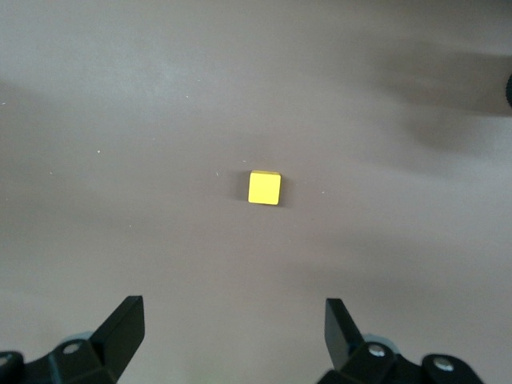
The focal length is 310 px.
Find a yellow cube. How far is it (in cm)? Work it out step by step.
Pixel: (264, 188)
Opposite edges: (263, 204), (266, 171)
Size in the image = √((266 − 263)² + (204 − 171)²) = 33 px
Real size ≈ 5.4 cm
Distance from the camera = focal length × real size / size in the image = 310 × 5.4 / 33 = 50.7 cm
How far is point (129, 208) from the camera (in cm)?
57.7
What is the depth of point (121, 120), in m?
0.550
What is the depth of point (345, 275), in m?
0.580
